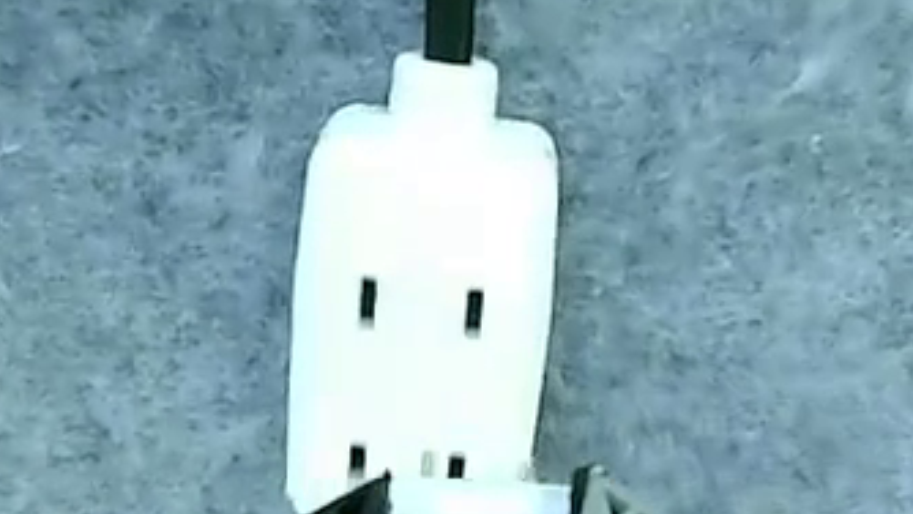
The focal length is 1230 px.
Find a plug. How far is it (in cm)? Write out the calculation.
Location: (425, 244)
Edge pixels: (296, 281), (553, 293)
Size in the image = sqrt((553 - 296)**2 + (293 - 281)**2) = 257 px
Physical size ~ 3.0 cm
Distance from the camera = focal length * physical size / size in the image = 1230 * 3.0 / 257 = 14.4 cm
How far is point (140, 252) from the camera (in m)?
0.159
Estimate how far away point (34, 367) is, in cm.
16.9
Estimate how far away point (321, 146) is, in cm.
14.0
